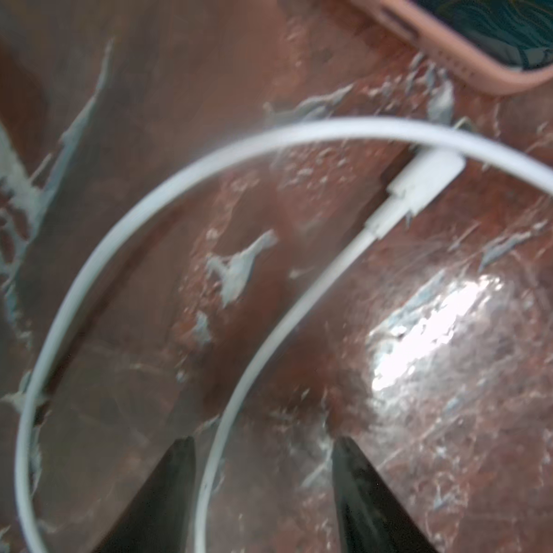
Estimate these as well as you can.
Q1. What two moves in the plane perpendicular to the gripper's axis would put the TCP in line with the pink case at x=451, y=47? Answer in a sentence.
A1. Lining up the fingers on the pink case at x=451, y=47 means moving them 4.2 centimetres to the right and 9.9 centimetres up.

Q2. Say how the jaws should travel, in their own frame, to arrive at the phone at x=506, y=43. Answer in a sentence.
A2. Along the gripper's own axes, the phone at x=506, y=43 is offset from the fingertips by 5.4 centimetres to the right, 10.0 centimetres up and 2.0 centimetres forward.

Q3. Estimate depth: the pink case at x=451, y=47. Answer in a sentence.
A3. The pink case at x=451, y=47 lies at roughly 6.9 centimetres from the camera.

